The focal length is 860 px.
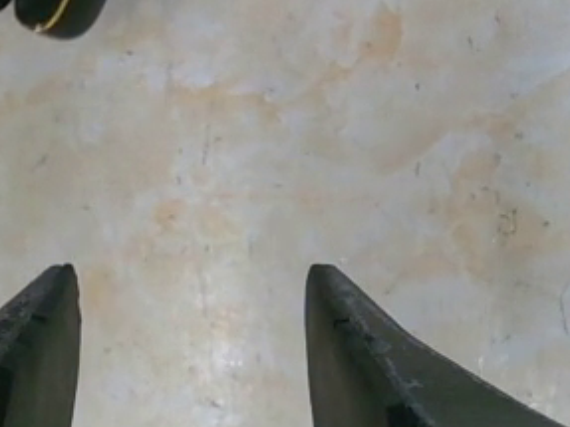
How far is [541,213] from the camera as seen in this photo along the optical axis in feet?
0.944

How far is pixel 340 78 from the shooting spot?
0.319m

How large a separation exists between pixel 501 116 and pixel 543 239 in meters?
0.043

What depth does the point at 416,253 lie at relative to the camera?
305 millimetres

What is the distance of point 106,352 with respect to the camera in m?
0.361

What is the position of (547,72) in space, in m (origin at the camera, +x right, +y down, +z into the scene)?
(0.086, -0.047, 0.288)

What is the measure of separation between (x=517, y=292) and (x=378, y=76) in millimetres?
89

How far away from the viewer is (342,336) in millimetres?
112

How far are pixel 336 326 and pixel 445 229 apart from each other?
192mm

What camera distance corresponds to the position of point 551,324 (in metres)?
0.286

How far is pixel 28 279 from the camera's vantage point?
1.252ft

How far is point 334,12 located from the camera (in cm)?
32.1

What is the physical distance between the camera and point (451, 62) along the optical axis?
0.990 feet

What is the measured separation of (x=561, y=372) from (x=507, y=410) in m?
0.207

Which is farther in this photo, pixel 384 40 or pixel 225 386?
pixel 225 386

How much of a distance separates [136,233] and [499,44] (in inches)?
6.38

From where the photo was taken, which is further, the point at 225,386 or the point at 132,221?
the point at 132,221

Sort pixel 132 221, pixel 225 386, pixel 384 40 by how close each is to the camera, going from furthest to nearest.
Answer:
pixel 132 221
pixel 225 386
pixel 384 40

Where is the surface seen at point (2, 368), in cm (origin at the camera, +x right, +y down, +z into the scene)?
(-3.1, 1.7, 9.4)

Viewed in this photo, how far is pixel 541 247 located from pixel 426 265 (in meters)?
0.039

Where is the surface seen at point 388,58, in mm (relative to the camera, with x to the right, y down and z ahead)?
(37, -56, 312)

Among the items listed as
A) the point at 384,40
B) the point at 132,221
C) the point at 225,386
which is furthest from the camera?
the point at 132,221
